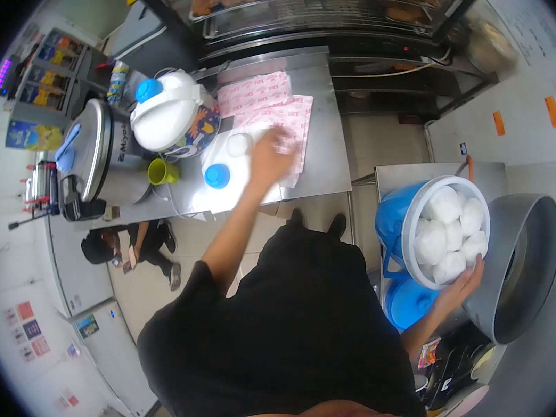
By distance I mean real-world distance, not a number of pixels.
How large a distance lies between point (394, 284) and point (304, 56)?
88.5 centimetres

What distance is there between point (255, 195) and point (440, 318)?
479mm

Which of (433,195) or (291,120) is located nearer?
(433,195)

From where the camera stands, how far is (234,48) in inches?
23.16

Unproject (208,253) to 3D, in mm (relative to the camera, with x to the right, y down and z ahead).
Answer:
(-136, 88, 398)

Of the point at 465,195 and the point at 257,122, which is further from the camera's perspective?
the point at 257,122

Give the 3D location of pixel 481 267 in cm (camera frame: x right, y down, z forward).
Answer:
(45.7, 13.3, 30.0)

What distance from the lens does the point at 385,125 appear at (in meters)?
1.426

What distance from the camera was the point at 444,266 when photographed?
1.097 ft

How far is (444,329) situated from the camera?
66.8 cm

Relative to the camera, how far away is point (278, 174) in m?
0.418

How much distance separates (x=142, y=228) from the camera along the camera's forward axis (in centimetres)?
134.4

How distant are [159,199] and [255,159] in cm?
58.0

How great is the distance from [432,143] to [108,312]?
151.48 inches

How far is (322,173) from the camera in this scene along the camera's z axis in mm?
663

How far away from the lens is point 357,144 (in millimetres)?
1520

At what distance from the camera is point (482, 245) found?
12.21 inches

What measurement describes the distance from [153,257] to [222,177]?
4.737ft

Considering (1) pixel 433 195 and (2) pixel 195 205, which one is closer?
(1) pixel 433 195

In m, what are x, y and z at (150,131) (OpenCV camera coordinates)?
(-0.381, -0.229, 0.521)

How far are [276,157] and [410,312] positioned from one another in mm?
698
